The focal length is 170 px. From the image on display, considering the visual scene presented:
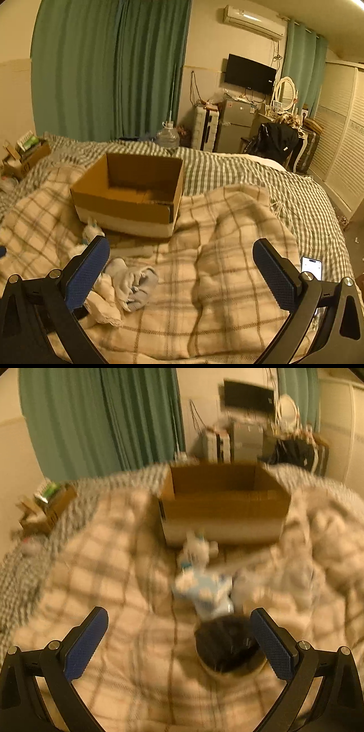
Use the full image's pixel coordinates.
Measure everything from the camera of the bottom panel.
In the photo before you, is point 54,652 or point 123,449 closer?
point 54,652

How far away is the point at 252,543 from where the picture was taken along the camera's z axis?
294mm

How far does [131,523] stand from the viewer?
0.32 meters

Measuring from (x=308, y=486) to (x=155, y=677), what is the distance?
0.50 m

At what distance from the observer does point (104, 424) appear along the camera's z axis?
1506 mm

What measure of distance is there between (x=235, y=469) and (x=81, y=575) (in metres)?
0.39

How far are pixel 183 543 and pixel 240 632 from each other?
0.18 m

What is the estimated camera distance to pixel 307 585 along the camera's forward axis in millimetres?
148

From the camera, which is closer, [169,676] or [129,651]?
[169,676]

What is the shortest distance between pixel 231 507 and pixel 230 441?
1989mm

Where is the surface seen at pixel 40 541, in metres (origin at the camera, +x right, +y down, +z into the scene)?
(-0.444, -0.036, 0.411)

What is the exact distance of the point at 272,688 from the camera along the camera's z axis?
0.12 m

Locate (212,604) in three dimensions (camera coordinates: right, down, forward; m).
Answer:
(0.038, 0.067, 0.202)

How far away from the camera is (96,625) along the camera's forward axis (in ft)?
0.28

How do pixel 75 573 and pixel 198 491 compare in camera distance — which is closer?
pixel 75 573

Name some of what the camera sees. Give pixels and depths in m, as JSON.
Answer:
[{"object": "pale blue patterned cloth", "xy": [208, 592], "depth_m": 0.215}]

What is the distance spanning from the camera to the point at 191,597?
223mm

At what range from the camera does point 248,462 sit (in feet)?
1.18
